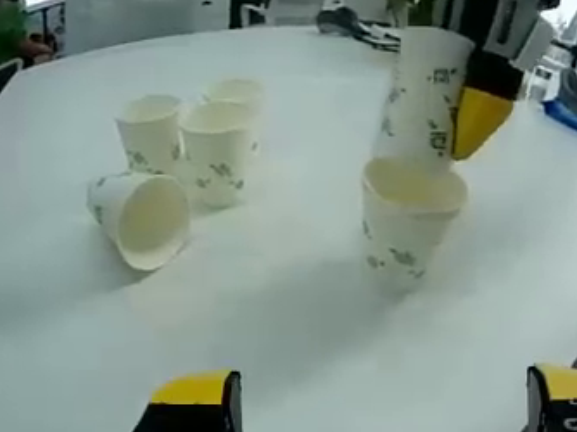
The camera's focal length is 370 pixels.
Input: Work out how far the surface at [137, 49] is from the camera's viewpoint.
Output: 86.9 cm
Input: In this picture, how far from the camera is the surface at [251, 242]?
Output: 31.2 cm
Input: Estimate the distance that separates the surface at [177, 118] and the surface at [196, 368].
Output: 22.4 cm
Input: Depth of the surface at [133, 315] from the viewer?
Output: 24.7 cm
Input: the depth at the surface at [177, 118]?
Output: 33.2 cm
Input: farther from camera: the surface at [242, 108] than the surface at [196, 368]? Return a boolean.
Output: true
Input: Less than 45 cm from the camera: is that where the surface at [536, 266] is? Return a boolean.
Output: true
